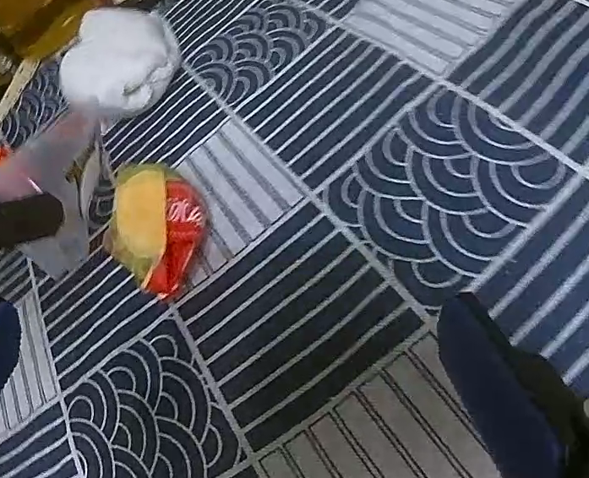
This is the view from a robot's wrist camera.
Query: The surface at (451, 308) — depth?
Result: roughly 11.4 cm
Query: Identify whichever of the surface at (115, 439) and the surface at (128, 71) lies farther from the camera.
Result: the surface at (128, 71)
Query: Is the surface at (465, 353) at less than 16 cm from the camera?
Result: yes
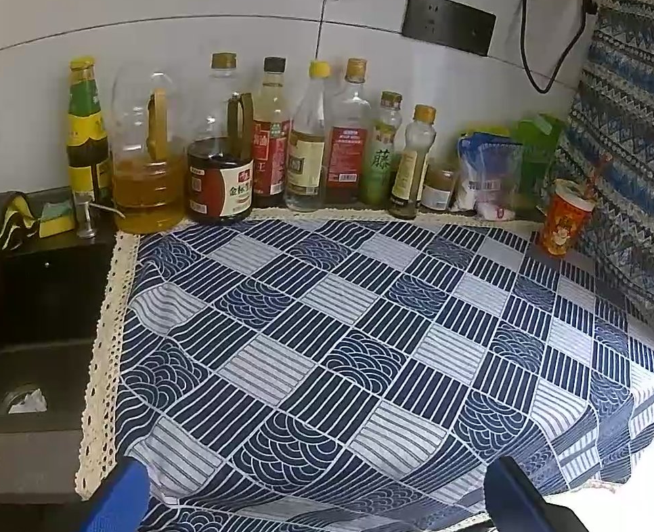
Query: The surface at (298, 49) — depth?
Result: roughly 61.1 cm
Query: Identify whichever of the surface at (171, 307) and the surface at (508, 213) lies farther from the camera.
Result: the surface at (508, 213)
Query: Is the surface at (155, 381) at less than 70 cm from the camera?
Result: yes
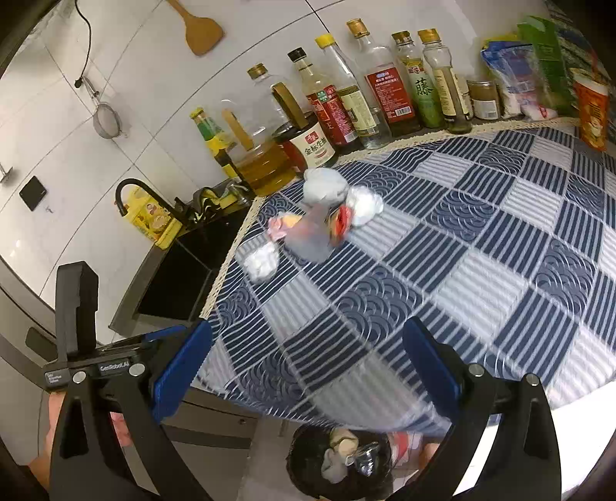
Query: The surface at (186, 222) — depth?
Result: roughly 72.8 cm
Query: Identify whichever of the surface at (246, 447) and the surface at (481, 209) lies farther from the camera.
Result: the surface at (246, 447)
Query: Is the surface at (310, 340) at less than 50 cm from the camera?
Result: yes
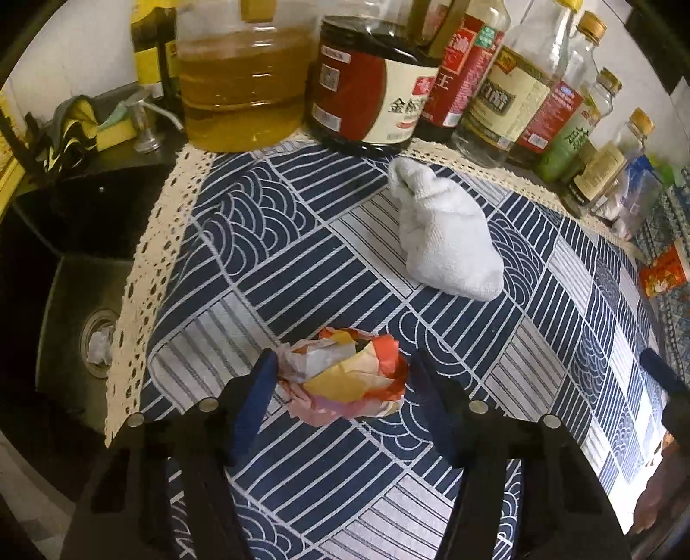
Query: The surface at (536, 206) — depth?
Result: roughly 24.3 cm
Query: Identify whichever of the surface at (438, 107) and the surface at (461, 189) lies farther from the camera.
Result: the surface at (438, 107)
Query: Is the surface at (211, 408) at less than 3 cm from the camera?
Result: no
